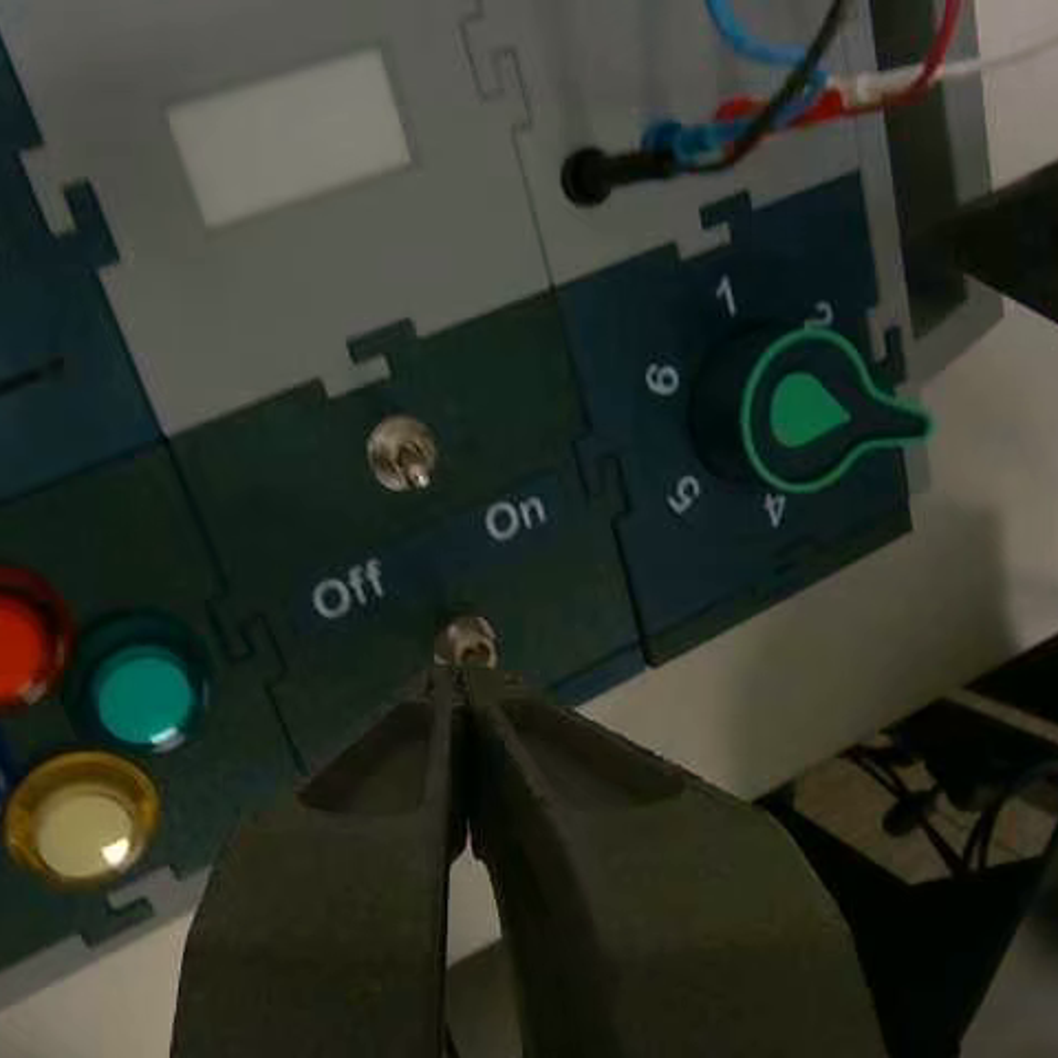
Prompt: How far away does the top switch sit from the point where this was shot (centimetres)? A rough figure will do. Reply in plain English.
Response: Close to 23 cm.

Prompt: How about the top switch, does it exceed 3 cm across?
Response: no

